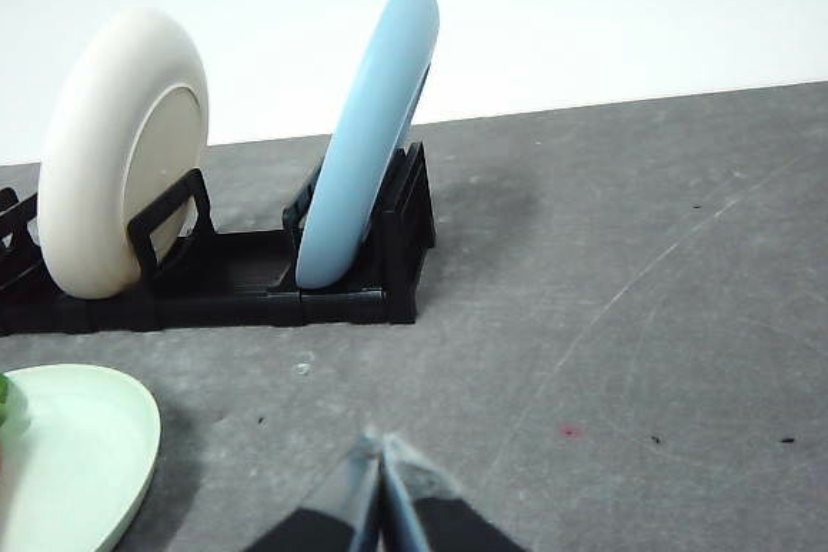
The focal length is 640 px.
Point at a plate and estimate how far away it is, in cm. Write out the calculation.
Location: (132, 116)
Edges: (54, 278), (180, 27)
Size in pixels = √((180 - 54)² + (278 - 27)²) = 281 px
True size ≈ 17.4 cm
Distance = focal length × true size / size in pixels = 640 × 17.4 / 281 = 39.6 cm
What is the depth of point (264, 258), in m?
0.501
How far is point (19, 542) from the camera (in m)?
0.292
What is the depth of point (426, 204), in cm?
47.4
